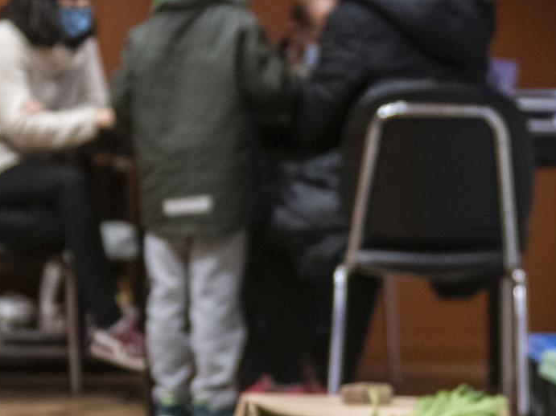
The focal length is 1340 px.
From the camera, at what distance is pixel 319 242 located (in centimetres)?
318

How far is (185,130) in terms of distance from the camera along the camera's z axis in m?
3.31

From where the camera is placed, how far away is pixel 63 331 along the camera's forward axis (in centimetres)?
456

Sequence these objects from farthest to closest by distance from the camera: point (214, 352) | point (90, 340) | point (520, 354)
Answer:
point (90, 340) → point (214, 352) → point (520, 354)

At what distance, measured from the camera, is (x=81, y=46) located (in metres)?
4.04

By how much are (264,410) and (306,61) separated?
2.26 m

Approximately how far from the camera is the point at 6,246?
151 inches

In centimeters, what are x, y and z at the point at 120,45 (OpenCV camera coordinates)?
(-59, -61, 506)

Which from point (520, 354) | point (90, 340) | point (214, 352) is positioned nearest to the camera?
point (520, 354)

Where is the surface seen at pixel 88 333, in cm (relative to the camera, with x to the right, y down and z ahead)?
(-63, 42, 442)

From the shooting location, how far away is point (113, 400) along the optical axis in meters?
4.03

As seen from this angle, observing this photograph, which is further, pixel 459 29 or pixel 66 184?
pixel 66 184

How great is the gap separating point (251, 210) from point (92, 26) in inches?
35.9

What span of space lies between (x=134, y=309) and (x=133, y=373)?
27.5 inches

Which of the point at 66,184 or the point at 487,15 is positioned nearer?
the point at 487,15

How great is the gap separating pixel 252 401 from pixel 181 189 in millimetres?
1422

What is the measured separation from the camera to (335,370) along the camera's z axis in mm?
2921

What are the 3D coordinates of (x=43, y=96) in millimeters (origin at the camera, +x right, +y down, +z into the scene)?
(-695, -328, 3966)

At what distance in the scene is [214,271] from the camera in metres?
3.33

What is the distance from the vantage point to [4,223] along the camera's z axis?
3.81 meters

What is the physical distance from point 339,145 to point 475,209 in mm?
519

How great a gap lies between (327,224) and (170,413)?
66 centimetres

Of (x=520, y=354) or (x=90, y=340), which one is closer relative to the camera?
(x=520, y=354)
